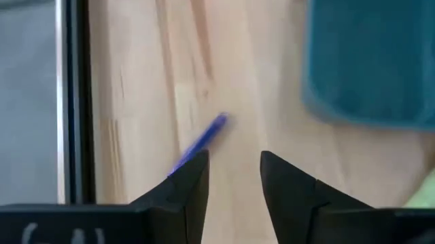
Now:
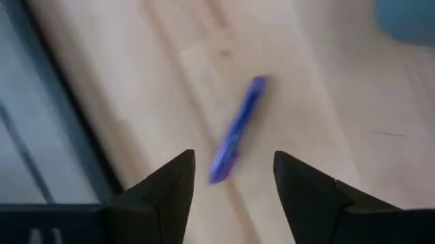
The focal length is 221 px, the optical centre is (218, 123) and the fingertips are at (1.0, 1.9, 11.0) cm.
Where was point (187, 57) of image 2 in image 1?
[179, 89]
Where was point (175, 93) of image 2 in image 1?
[163, 111]
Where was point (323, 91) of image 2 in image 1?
[263, 137]
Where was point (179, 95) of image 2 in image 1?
[165, 113]
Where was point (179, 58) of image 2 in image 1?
[174, 88]
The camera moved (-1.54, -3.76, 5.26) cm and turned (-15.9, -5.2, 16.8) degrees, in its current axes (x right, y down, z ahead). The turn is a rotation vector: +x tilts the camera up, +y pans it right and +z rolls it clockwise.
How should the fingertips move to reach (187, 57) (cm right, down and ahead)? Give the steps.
In image 1: (179, 89)
Lens distortion: small
Corrected for the turn = (179, 89) rotated by (15.9, 5.2, -16.8) degrees = (179, 35)
Shift in y = 35 − 57 = -22 px
Pixels from centre = 35 − 123 = -88 px
Depth = (focal length × move down − pixels from centre × move ahead) / shift = (221 × (-3.76) − (-88) × 5.26) / (-22) = (-830.96 − (-462.88)) / (-22) = -368.08 / (-22) = 16.7 cm
Right of the camera = (x − centre x) × depth / focal length = (187 − 218) × 16.7 / 221 = -2.3 cm
Down from the camera = (y − centre y) × depth / focal length = (57 − 123) × 16.7 / 221 = -5.0 cm
Offset = (right, down, depth) − fingertips = (-2.3, -5.0, 16.7) − (1.0, 1.9, 11.0) = (-3.3, -6.9, 5.7) cm
Between the fingers? no
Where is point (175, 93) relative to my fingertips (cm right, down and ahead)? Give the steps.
In image 1: (163, 111)
Lens distortion: small
Corrected for the turn = (163, 111) rotated by (15.9, 5.2, -16.8) degrees = (171, 63)
Shift in y = 63 − 93 = -30 px
Pixels from centre = 63 − 123 = -60 px
Depth = (focal length × move down − pixels from centre × move ahead) / shift = (221 × (-3.76) − (-60) × 5.26) / (-30) = (-830.96 − (-315.6)) / (-30) = -515.36 / (-30) = 17.2 cm
Right of the camera = (x − centre x) × depth / focal length = (175 − 218) × 17.2 / 221 = -3.3 cm
Down from the camera = (y − centre y) × depth / focal length = (93 − 123) × 17.2 / 221 = -2.3 cm
Offset = (right, down, depth) − fingertips = (-3.3, -2.3, 17.2) − (1.0, 1.9, 11.0) = (-4.3, -4.2, 6.2) cm
Between the fingers? no
